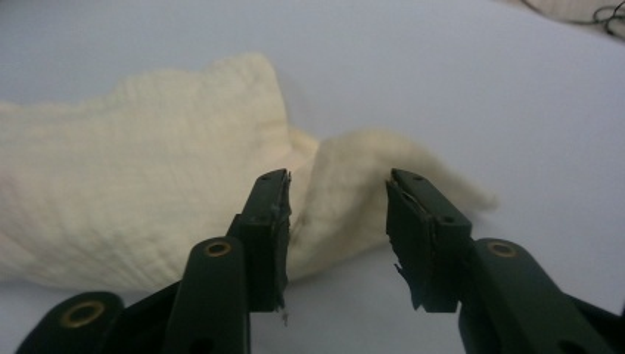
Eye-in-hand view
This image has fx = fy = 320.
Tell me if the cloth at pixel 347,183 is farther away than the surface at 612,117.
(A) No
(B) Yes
(A) No
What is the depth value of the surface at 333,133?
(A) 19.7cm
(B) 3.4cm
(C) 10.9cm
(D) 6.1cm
(A) 19.7cm
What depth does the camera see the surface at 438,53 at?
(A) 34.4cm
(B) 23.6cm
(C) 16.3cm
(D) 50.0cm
(B) 23.6cm
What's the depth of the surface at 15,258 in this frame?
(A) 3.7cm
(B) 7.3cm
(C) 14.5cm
(C) 14.5cm
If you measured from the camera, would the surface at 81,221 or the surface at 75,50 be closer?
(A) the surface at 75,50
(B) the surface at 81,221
(B) the surface at 81,221
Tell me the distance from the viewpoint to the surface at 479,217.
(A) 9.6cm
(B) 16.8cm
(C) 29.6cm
(B) 16.8cm
